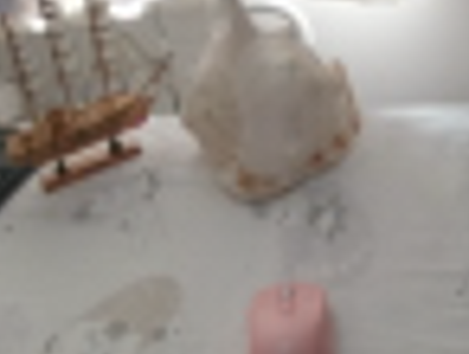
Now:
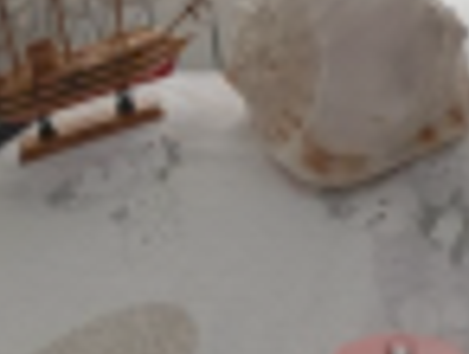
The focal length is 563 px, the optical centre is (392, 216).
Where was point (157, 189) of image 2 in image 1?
[146, 206]
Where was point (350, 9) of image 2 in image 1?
[259, 88]
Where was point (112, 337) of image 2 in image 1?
[132, 298]
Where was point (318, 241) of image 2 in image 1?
[248, 233]
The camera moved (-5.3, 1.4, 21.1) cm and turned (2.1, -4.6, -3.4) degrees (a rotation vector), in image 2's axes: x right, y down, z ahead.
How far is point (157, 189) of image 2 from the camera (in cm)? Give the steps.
Match in image 1: (146, 206)
Lens distortion: too large to triangulate
Depth by eye ≈ 35.8 cm
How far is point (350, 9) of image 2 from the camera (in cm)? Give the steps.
Match in image 1: (259, 88)
Lens distortion: too large to triangulate
Depth by eye ≈ 32.3 cm
